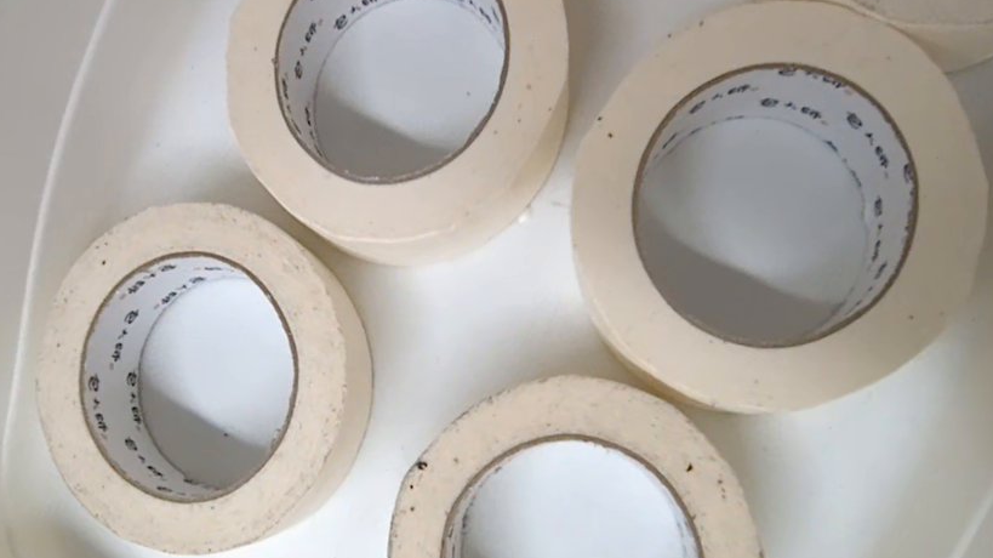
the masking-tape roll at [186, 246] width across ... 12 cm
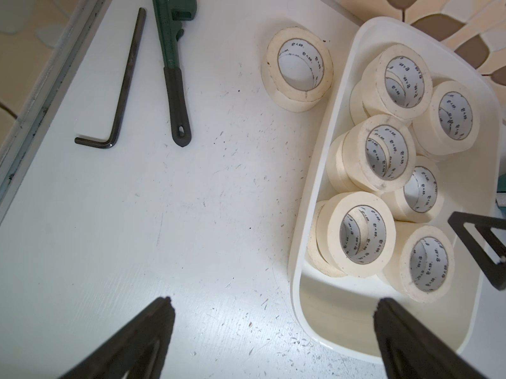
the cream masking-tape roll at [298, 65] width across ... 11 cm
